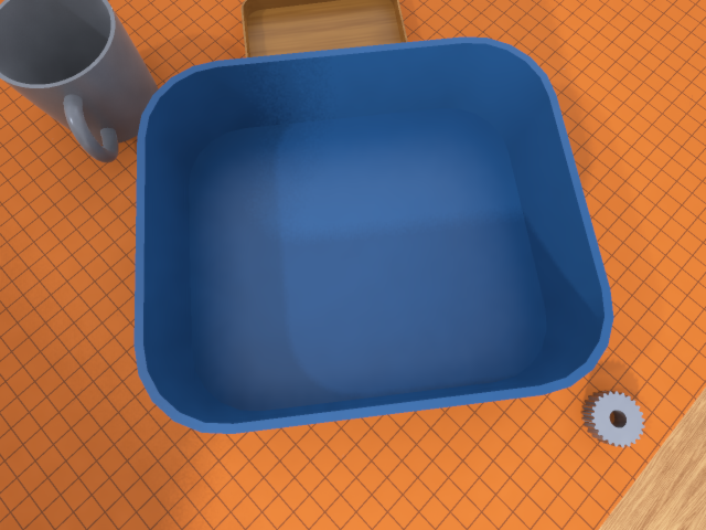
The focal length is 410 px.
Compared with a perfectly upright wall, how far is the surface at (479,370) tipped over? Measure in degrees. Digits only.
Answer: 90
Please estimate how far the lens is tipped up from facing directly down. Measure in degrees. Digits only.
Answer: 14
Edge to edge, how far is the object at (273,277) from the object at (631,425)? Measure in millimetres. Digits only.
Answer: 37
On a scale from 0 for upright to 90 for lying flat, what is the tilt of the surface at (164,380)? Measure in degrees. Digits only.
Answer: 0
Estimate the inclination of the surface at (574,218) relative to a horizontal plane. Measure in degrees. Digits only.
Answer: 90
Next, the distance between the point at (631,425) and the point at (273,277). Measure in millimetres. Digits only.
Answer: 253
